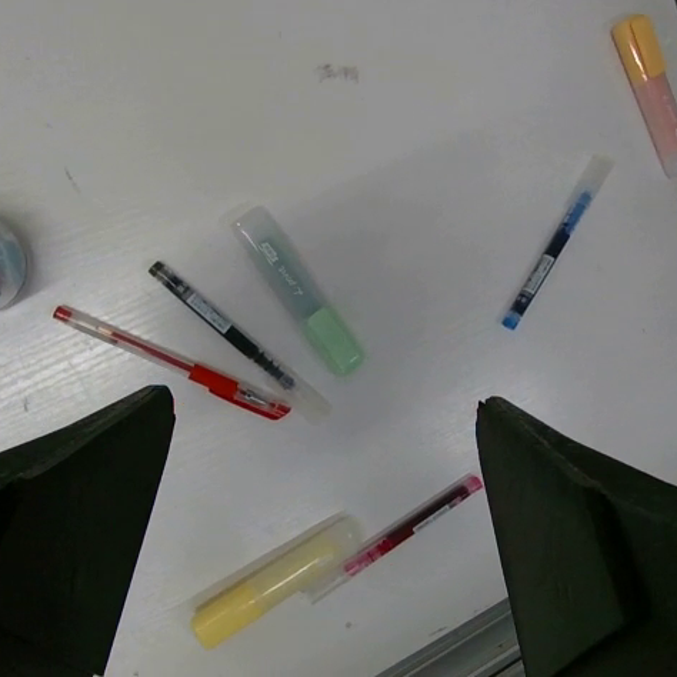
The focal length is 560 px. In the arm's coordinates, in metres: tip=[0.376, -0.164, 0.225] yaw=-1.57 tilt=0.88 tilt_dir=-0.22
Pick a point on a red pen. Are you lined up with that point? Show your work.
Red pen: at (222, 384)
Going straight down, the gripper lands at: (253, 356)
Error right in the picture ~ -0.019 m
Error up in the picture ~ -0.017 m
Picture right, in the arm's axes = (cos(yaw), sin(yaw)) = (cos(-1.57), sin(-1.57)) = (0.001, -1.000)
Picture up, in the arm's axes = (-sin(yaw), cos(yaw)) = (1.000, 0.001)
Move = error right * picture right + error up * picture up = -0.019 * (0.001, -1.000) + (-0.017) * (1.000, 0.001) = (-0.017, 0.019) m
Goal = tip + move = (0.376, -0.164) + (-0.017, 0.019) = (0.359, -0.145) m
Distance to move = sqrt((-0.017)**2 + 0.019**2) = 0.025 m
Lined up (within 0.02 m)? 0.025 >= 0.02, so no
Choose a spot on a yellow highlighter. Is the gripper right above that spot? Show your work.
Yellow highlighter: at (313, 556)
Going straight down, the gripper lands at: (253, 356)
Error right in the picture ~ 0.039 m
Error up in the picture ~ -0.132 m
Picture right, in the arm's axes = (cos(yaw), sin(yaw)) = (cos(-1.57), sin(-1.57)) = (0.001, -1.000)
Picture up, in the arm's axes = (-sin(yaw), cos(yaw)) = (1.000, 0.001)
Move = error right * picture right + error up * picture up = 0.039 * (0.001, -1.000) + (-0.132) * (1.000, 0.001) = (-0.132, -0.039) m
Goal = tip + move = (0.376, -0.164) + (-0.132, -0.039) = (0.244, -0.203) m
Distance to move = sqrt((-0.132)**2 + (-0.039)**2) = 0.138 m
Lined up (within 0.02 m)? 0.138 >= 0.02, so no
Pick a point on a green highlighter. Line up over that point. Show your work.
Green highlighter: at (260, 233)
Going straight down, the gripper lands at: (253, 356)
Error right in the picture ~ 0.003 m
Error up in the picture ~ 0.075 m
Picture right, in the arm's axes = (cos(yaw), sin(yaw)) = (cos(-1.57), sin(-1.57)) = (0.001, -1.000)
Picture up, in the arm's axes = (-sin(yaw), cos(yaw)) = (1.000, 0.001)
Move = error right * picture right + error up * picture up = 0.003 * (0.001, -1.000) + 0.075 * (1.000, 0.001) = (0.075, -0.003) m
Goal = tip + move = (0.376, -0.164) + (0.075, -0.003) = (0.451, -0.167) m
Distance to move = sqrt(0.075**2 + (-0.003)**2) = 0.075 m
Lined up already (within 0.02 m)? 0.075 >= 0.02, so no
